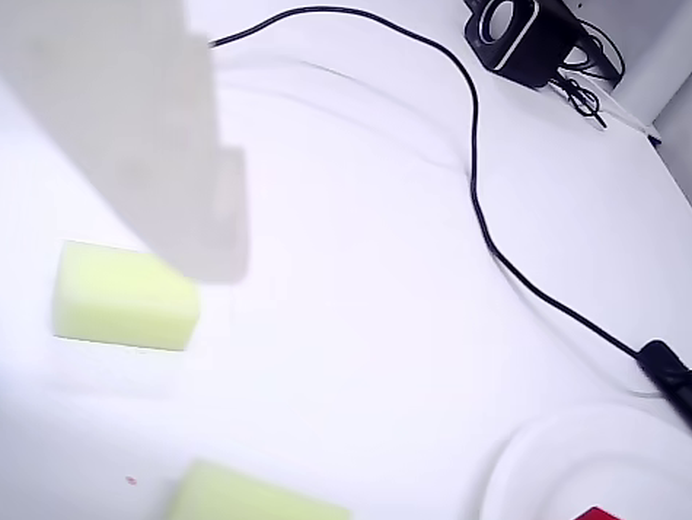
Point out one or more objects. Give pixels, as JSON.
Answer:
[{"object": "plate", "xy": [514, 493]}, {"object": "cable", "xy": [474, 174]}]

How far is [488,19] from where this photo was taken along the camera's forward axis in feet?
2.658

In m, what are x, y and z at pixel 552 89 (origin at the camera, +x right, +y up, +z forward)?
(0.185, 0.152, 0.844)

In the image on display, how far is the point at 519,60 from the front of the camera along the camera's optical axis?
78.3 cm

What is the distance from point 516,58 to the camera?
2.568ft

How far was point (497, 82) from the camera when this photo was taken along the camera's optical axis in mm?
795

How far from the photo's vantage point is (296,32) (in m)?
0.703

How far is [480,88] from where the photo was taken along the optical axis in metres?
0.769

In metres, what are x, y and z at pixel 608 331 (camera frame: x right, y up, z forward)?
(0.157, -0.043, 0.568)

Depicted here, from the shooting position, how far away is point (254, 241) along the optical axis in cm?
49.5

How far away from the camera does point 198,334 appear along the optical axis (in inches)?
16.97
